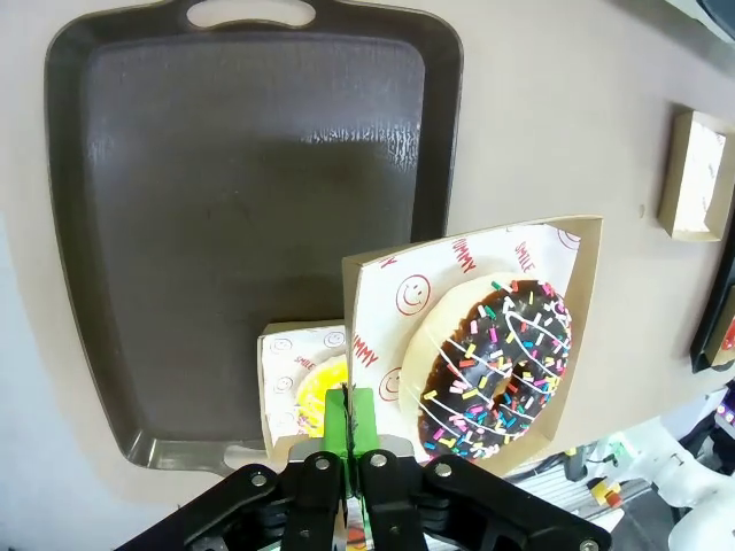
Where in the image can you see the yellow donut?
(316, 392)

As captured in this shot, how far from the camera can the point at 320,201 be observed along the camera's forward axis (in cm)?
30.2

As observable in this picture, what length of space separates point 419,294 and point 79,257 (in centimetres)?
26.1

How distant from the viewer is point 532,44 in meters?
0.285

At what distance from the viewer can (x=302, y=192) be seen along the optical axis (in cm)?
29.6

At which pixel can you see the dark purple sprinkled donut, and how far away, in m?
(502, 365), 0.164 m

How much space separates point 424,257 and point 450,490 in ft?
0.292

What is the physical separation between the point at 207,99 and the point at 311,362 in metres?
0.214

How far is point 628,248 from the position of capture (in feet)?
1.302

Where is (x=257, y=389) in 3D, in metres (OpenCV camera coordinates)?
(-0.092, 0.095, 0.357)

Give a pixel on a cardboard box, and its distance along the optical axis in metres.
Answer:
(379,287), 0.151 metres

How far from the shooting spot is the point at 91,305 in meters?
0.286

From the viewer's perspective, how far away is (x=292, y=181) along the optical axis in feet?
0.955

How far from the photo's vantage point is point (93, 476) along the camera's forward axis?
0.365 m

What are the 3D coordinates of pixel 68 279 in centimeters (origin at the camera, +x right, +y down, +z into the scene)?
(-22.1, -0.3, 26.2)

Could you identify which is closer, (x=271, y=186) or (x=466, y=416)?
(x=466, y=416)

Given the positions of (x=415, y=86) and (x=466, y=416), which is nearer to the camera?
(x=466, y=416)

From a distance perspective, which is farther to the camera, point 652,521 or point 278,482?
point 652,521

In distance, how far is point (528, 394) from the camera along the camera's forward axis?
0.578ft

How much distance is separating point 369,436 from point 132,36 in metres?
0.285
